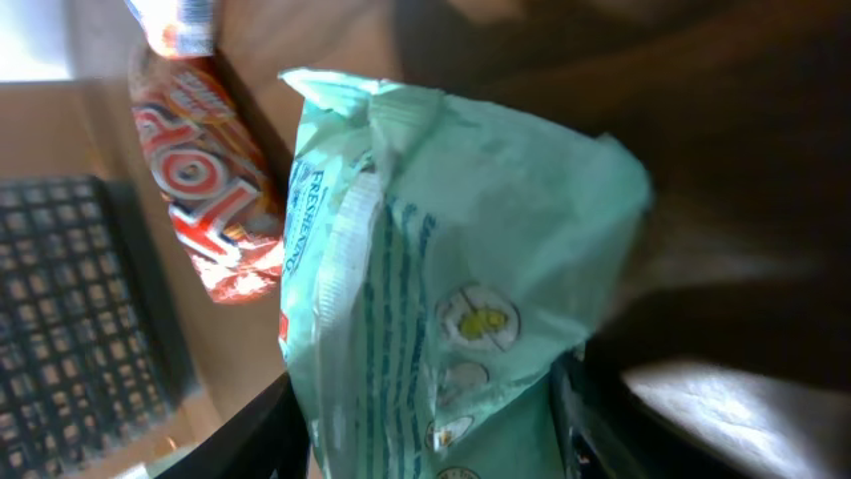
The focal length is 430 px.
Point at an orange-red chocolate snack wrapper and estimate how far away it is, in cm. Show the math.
Position in the image: (205, 160)
Endpoints: (161, 190), (258, 150)
Apparent span = sqrt((258 - 161)^2 + (190 - 150)^2) = 105 px
Physical span ≈ 4.0 cm
Depth = focal length * physical span / apparent span = 430 * 4.0 / 105 = 16.4 cm
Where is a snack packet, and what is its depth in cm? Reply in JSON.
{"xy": [466, 208], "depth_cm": 7.4}
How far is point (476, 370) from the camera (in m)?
0.076
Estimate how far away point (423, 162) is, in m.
0.078
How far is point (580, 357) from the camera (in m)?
0.087
